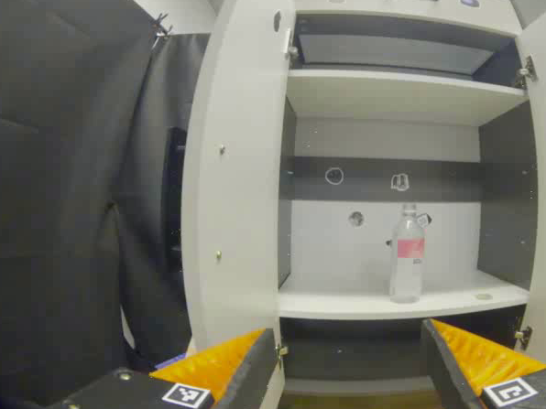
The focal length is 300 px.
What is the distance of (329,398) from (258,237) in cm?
37.3

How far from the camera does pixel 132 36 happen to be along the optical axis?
92.5 cm

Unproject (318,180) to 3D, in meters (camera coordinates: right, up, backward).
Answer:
(0.113, 0.068, -0.727)

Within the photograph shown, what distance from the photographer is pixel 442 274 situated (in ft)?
2.10

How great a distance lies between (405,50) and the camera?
56.9cm

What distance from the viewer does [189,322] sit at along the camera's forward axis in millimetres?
929

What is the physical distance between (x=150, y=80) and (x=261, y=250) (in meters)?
1.03

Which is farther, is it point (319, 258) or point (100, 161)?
point (100, 161)

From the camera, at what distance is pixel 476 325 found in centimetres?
53.9

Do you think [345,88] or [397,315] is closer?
[397,315]

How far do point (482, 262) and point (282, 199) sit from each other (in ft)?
1.78

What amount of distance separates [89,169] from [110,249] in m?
0.30

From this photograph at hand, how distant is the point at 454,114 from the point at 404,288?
1.577 ft

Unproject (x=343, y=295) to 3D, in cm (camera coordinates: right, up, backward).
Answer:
(12.8, -20.4, -53.2)

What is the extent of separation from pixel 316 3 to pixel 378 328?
0.87m

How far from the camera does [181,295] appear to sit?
0.93 m

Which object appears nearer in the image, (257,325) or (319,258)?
(257,325)

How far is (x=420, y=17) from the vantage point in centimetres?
41.6

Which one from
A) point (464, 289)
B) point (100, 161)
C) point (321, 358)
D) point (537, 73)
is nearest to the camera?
point (537, 73)

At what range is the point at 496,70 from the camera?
482 mm

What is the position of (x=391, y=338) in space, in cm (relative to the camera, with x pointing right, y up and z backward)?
(28.0, -39.9, -63.6)

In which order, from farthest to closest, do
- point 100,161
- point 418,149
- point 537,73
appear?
1. point 100,161
2. point 418,149
3. point 537,73

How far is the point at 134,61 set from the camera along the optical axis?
97.5cm
